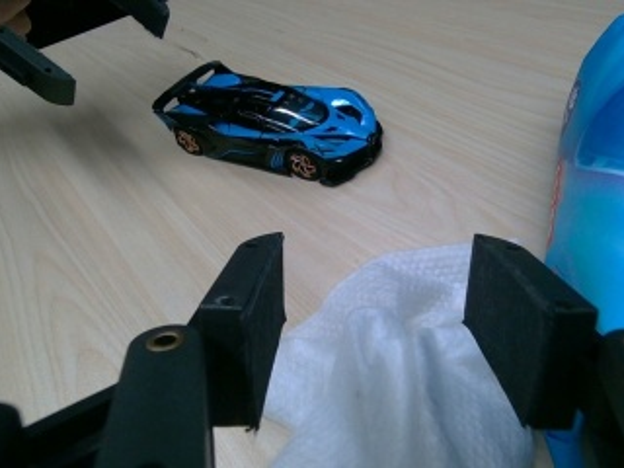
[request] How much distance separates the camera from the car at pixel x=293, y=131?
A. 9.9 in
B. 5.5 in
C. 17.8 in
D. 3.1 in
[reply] A
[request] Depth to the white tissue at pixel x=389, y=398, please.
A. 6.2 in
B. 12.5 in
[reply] A
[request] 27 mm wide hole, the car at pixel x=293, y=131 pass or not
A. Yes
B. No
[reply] B
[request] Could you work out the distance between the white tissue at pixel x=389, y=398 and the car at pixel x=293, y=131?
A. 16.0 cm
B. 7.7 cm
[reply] A
